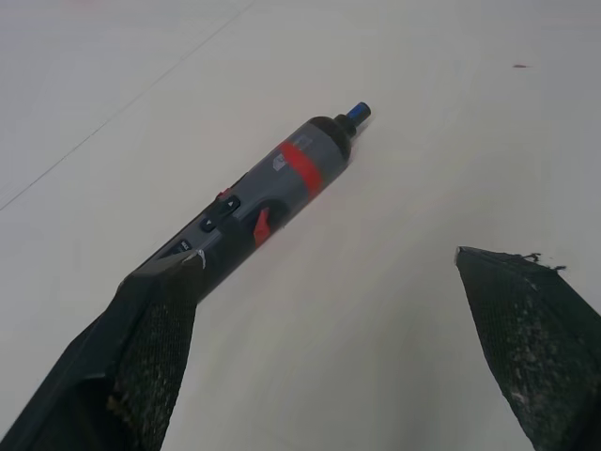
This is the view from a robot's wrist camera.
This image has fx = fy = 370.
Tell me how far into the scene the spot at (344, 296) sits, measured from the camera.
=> 18.1cm
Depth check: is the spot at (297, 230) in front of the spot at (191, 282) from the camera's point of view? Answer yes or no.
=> no
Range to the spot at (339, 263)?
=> 19.2cm
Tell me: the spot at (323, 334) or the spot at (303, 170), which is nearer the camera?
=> the spot at (323, 334)
